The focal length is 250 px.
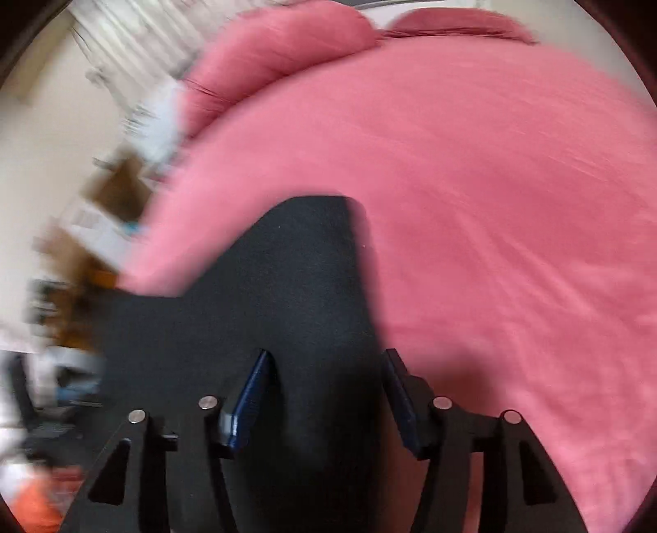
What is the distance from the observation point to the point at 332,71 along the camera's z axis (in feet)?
1.58

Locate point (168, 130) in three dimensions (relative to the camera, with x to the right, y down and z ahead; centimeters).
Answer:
(-101.1, -103.1, 121.1)

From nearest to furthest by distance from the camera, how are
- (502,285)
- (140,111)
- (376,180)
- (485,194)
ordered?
(502,285)
(485,194)
(376,180)
(140,111)

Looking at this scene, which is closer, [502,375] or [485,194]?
[502,375]

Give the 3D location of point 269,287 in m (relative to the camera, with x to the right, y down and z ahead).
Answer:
(-0.031, 0.000, 0.151)

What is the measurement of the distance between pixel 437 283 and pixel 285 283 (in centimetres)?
8.9

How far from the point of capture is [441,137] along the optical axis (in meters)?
0.19

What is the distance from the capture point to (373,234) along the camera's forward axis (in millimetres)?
167

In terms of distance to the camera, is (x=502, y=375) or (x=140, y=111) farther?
(x=140, y=111)

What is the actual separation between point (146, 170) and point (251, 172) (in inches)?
60.08

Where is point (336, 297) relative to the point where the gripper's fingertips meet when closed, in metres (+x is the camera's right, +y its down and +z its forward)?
(0.006, -0.031, 0.006)

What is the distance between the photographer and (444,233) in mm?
147

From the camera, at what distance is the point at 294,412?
10.7 cm

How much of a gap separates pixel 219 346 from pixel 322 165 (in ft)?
0.64

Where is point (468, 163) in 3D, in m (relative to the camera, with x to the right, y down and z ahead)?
(0.118, -0.100, 0.164)

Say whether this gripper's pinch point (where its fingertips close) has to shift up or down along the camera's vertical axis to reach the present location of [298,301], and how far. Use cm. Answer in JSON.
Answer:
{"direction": "up", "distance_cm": 2.9}

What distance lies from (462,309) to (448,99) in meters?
0.28

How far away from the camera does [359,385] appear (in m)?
0.11

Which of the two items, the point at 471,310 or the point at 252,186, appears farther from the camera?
the point at 252,186

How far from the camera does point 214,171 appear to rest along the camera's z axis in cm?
37.4

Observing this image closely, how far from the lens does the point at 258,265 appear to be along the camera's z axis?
0.537 ft

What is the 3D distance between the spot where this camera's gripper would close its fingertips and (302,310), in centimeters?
2.7

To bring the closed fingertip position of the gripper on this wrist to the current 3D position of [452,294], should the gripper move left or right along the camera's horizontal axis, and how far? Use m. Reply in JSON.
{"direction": "right", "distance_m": 0.072}

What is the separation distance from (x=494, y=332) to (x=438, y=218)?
8.2 cm

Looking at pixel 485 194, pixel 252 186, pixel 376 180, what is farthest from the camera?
pixel 252 186

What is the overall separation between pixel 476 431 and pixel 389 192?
169mm

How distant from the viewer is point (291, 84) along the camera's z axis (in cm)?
54.2
